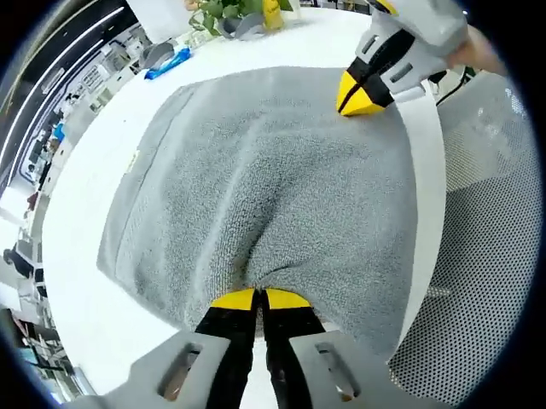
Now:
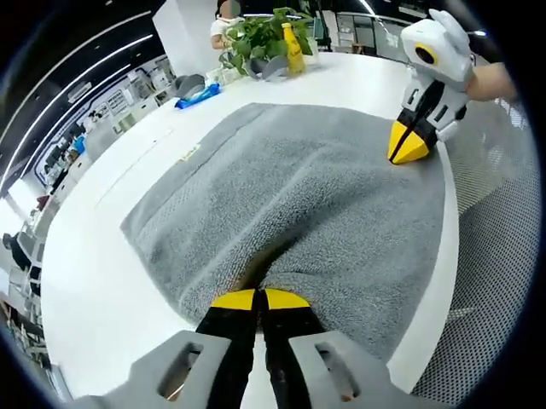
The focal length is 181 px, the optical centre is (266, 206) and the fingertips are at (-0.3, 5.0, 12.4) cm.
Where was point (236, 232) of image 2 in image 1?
[203, 235]
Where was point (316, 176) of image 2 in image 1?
[268, 156]
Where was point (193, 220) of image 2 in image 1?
[158, 235]
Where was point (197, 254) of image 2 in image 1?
[175, 270]
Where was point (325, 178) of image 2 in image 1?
[277, 155]
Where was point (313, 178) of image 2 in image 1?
[265, 159]
